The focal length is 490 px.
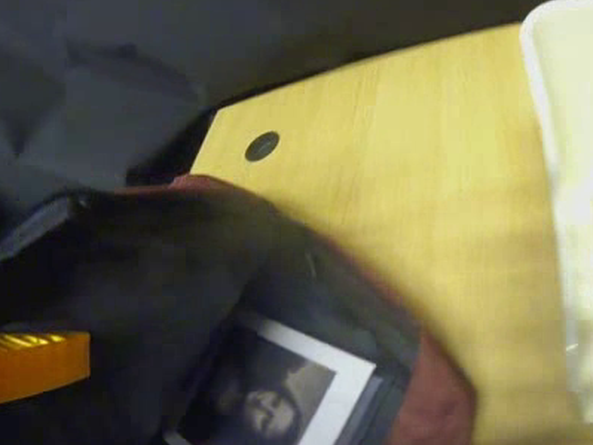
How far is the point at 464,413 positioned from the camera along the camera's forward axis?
0.311 metres

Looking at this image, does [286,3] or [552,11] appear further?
[286,3]

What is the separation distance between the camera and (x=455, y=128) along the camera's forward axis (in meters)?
0.493

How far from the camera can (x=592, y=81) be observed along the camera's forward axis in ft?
0.976

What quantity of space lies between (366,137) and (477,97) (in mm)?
136

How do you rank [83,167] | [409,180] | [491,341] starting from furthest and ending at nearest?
1. [83,167]
2. [409,180]
3. [491,341]

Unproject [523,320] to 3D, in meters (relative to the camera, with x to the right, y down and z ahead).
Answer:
(0.175, 0.080, 0.341)

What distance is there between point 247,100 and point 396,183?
0.321 metres

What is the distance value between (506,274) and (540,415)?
13.4cm

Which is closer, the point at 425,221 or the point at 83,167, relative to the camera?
the point at 425,221

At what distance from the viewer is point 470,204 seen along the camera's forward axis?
1.410 feet

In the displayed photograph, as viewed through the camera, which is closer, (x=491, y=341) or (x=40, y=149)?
(x=491, y=341)

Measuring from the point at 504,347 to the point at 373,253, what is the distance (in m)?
0.164

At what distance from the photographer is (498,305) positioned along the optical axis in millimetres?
361

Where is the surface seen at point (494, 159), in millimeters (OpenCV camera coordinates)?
(185, -76, 442)

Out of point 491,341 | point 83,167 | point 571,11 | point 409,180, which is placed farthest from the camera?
point 83,167

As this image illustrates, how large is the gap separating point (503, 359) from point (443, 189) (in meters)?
0.196

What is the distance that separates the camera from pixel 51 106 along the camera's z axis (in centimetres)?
58.1

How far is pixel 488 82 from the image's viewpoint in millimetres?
506

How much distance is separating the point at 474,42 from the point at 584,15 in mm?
326

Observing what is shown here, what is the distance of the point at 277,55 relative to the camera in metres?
0.644

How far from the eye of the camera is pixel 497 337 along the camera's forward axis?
0.347m

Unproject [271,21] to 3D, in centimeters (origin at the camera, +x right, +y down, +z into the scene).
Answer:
(-4.1, -30.1, 59.4)
